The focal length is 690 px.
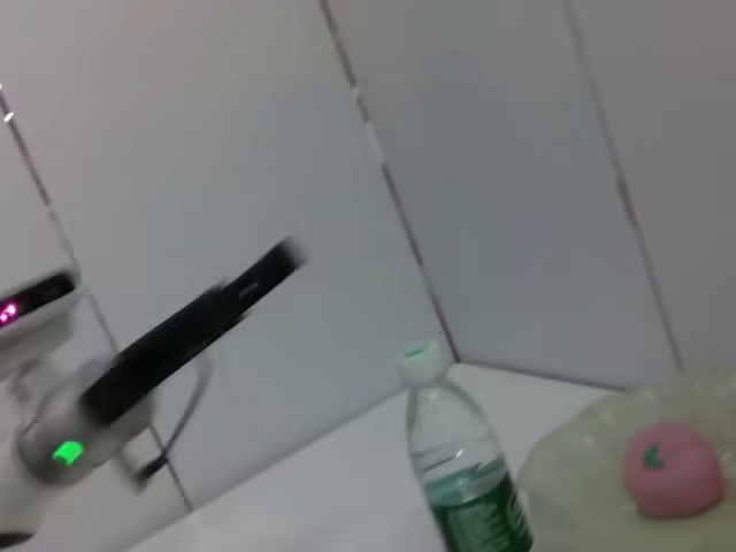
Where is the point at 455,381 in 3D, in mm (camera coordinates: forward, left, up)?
(916, -105, -137)

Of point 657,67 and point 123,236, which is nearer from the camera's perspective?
point 657,67

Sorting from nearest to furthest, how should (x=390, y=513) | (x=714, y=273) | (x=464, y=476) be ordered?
(x=464, y=476)
(x=714, y=273)
(x=390, y=513)

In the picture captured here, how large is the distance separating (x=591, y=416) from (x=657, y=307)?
0.128 meters

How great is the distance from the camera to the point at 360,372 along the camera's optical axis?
94.5 centimetres

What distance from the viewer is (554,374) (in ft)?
2.611

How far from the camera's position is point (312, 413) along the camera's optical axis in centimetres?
92.0

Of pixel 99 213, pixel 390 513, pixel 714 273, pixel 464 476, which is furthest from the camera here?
pixel 99 213

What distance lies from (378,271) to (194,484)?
0.359 meters

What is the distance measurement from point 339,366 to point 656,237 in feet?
1.556

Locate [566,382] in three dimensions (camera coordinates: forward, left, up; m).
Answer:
(0.777, -0.212, -0.117)

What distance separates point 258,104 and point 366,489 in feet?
1.599

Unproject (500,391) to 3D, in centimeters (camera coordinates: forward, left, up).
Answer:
(82.4, -14.8, -13.5)

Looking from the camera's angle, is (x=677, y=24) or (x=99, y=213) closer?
(x=677, y=24)

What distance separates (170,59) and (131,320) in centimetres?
31.6

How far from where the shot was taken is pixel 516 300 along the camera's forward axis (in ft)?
2.633

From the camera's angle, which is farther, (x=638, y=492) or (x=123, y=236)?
(x=123, y=236)

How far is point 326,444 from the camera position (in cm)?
88.2

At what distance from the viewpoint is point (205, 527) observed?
2.578 feet

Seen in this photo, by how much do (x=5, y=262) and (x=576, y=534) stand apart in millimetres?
649

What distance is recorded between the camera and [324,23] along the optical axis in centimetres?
91.3

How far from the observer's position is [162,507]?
849 millimetres

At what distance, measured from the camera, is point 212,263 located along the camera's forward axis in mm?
864
